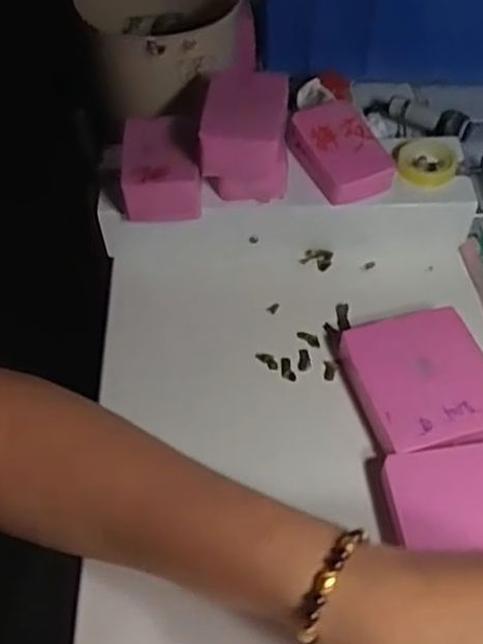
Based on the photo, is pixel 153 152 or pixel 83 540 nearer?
pixel 83 540

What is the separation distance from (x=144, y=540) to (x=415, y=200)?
0.292 meters

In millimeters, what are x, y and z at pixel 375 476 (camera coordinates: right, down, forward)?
(77, 89, 395)

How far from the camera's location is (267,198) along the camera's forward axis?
1.539 feet

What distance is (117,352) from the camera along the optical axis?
567 mm

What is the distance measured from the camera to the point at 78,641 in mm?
338

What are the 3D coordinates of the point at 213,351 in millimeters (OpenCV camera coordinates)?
(-23, 24, 561)

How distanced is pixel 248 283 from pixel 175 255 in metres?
0.058

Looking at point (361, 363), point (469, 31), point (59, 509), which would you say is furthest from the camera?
point (469, 31)

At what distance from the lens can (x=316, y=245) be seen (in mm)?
494

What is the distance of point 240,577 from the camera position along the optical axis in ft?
0.879

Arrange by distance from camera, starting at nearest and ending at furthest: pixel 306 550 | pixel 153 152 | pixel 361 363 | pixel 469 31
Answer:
pixel 306 550, pixel 361 363, pixel 153 152, pixel 469 31

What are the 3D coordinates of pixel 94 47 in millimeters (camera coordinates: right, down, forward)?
(-100, -187, 483)

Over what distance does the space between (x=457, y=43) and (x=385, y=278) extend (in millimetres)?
232

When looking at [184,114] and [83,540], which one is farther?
[184,114]

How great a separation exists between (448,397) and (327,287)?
0.142 metres

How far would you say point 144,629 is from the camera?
1.123 feet

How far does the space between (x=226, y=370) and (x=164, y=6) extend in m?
0.295

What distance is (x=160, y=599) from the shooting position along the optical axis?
0.350 meters

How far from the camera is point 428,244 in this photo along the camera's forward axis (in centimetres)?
48.6

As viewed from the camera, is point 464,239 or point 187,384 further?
point 187,384

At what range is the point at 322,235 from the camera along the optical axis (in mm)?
486

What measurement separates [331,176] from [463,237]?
106mm
